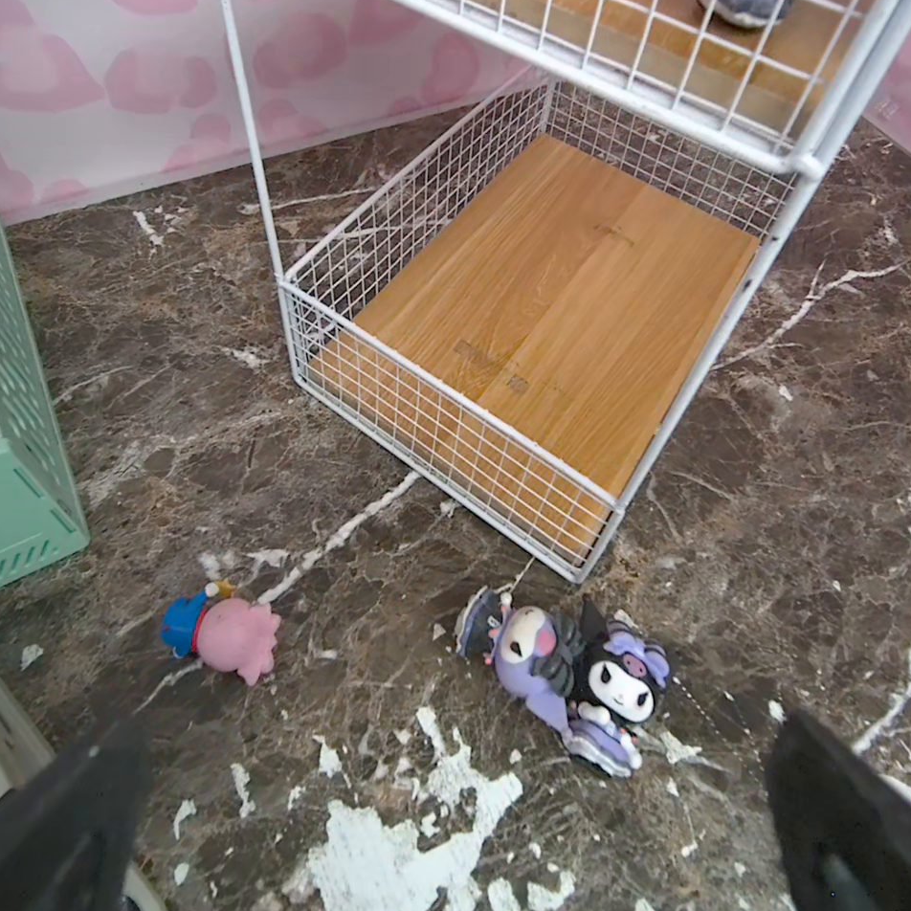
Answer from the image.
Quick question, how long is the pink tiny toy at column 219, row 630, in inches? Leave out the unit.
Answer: 2.0
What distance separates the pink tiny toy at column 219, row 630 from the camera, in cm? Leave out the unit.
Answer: 28.6
